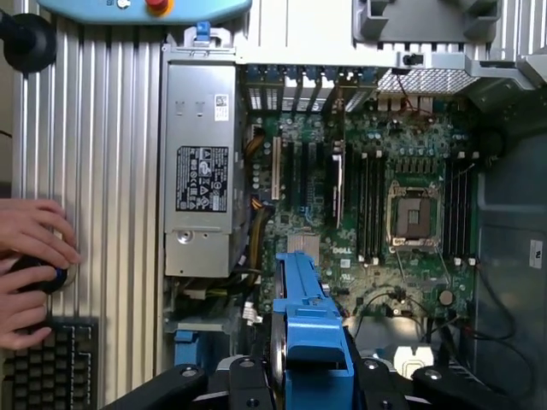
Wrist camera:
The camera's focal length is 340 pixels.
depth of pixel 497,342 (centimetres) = 42.4
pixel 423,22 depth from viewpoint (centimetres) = 48.6
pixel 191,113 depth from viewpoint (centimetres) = 32.8
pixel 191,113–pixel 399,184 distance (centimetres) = 30.6
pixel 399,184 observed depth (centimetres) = 47.8
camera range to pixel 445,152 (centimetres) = 47.6
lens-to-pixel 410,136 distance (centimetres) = 47.7
